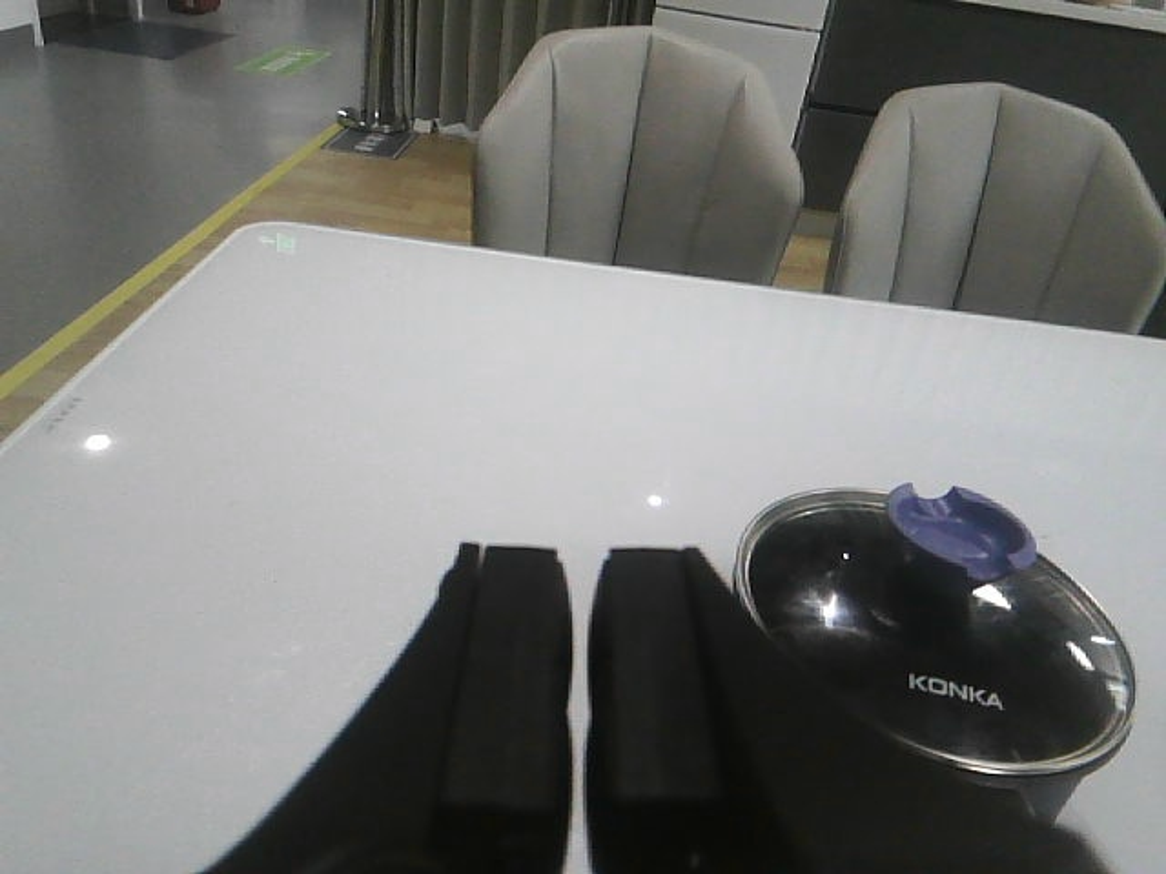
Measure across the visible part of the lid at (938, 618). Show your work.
Real size: about 17.3 cm
Opposite edges: (803, 495), (1099, 764)
Size in pixels = sqrt((1099 - 803)^2 + (764 - 495)^2) = 400 px
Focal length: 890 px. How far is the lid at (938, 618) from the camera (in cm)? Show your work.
Depth = focal length * real size / size in pixels = 890 * 17.3 / 400 = 38.5 cm
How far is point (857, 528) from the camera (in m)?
0.450
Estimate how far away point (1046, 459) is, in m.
0.707
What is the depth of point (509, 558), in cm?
10.7
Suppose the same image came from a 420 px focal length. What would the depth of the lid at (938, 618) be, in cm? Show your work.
Depth = focal length * real size / size in pixels = 420 * 17.3 / 400 = 18.2 cm
